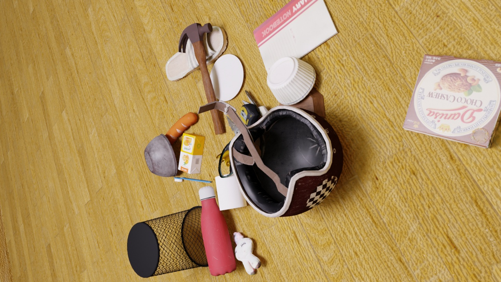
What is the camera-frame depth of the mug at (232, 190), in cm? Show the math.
Edges: (231, 174), (237, 208)
True size across the view ≈ 9.4 cm
Size in pixels = √((237 - 231)² + (208 - 174)²) = 35 px
Focal length ≈ 360 px
Distance from the camera = focal length · true size / size in pixels = 360 · 9.4 / 35 = 96.7 cm
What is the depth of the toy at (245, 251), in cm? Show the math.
Edges: (237, 232), (253, 274)
True size across the view ≈ 12.2 cm
Size in pixels = √((253 - 237)² + (274 - 232)²) = 45 px
Distance from the camera = focal length · true size / size in pixels = 360 · 12.2 / 45 = 97.6 cm
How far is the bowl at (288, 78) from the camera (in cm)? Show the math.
Edges: (266, 79), (315, 79)
True size across the view ≈ 11.6 cm
Size in pixels = 315 - 266 = 49 px
Distance from the camera = focal length · true size / size in pixels = 360 · 11.6 / 49 = 85.2 cm
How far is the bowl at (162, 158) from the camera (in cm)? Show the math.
Edges: (161, 134), (162, 176)
True size across the view ≈ 13.7 cm
Size in pixels = √((162 - 161)² + (176 - 134)²) = 42 px
Distance from the camera = focal length · true size / size in pixels = 360 · 13.7 / 42 = 117.4 cm
